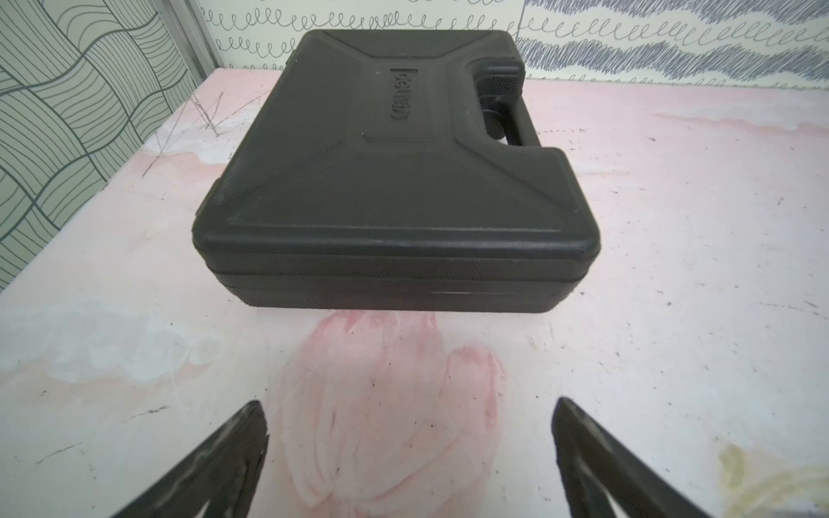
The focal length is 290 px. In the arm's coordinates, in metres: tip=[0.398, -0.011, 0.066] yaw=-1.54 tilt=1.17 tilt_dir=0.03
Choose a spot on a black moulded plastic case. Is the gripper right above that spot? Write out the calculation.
Black moulded plastic case: pixel (372, 203)
Where the gripper would land: (409, 444)
Gap right in the picture ≈ -0.017 m
Gap up in the picture ≈ 0.079 m
Picture right, in the arm's axes = (cos(yaw), sin(yaw)) = (cos(-1.54), sin(-1.54)) = (0.031, -1.000)
Picture up, in the arm's axes = (-sin(yaw), cos(yaw)) = (1.000, 0.031)
Move = gap right · picture right + gap up · picture up = -0.017 · (0.031, -1.000) + 0.079 · (1.000, 0.031) = (0.078, 0.019) m
Target = tip + move = (0.398, -0.011) + (0.078, 0.019) = (0.476, 0.008) m
Length of the move = √(0.078² + 0.019²) = 0.080 m
Lined up (within 0.02 m)? 0.080 ≥ 0.02, so no
